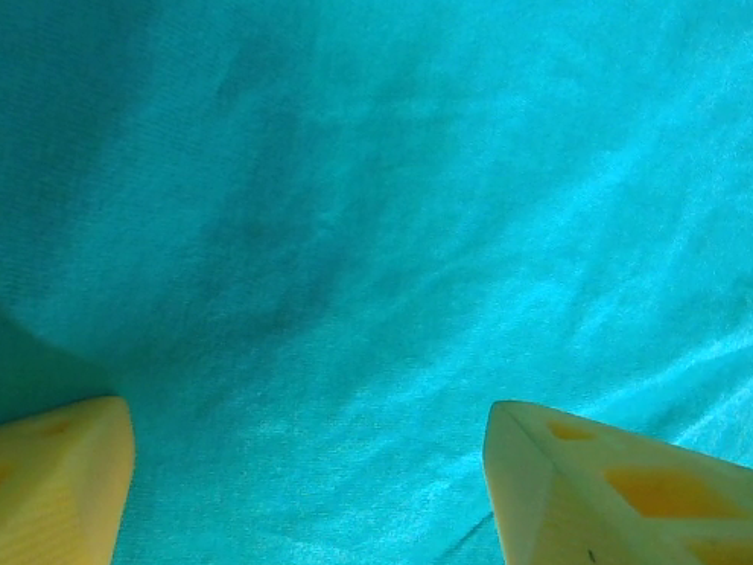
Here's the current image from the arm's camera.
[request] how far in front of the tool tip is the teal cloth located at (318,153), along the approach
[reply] 2.8 cm.
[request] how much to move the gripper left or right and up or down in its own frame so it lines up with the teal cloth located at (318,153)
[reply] Right by 0.1 cm, then up by 3.6 cm.
